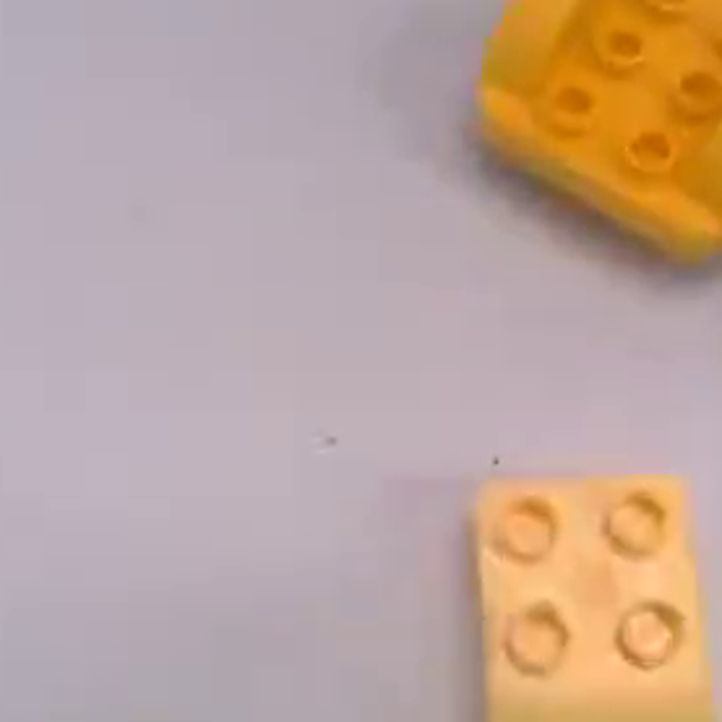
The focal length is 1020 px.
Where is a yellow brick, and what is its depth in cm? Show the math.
Pixel: (595, 668)
Endpoints: (485, 652), (701, 639)
Apparent size = √((701 - 485)² + (652 - 639)²) = 216 px
Physical size ≈ 3.1 cm
Distance from the camera = focal length × physical size / apparent size = 1020 × 3.1 / 216 = 14.6 cm
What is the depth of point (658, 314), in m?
0.19
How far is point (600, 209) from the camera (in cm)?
18.3
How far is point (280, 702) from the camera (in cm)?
16.2
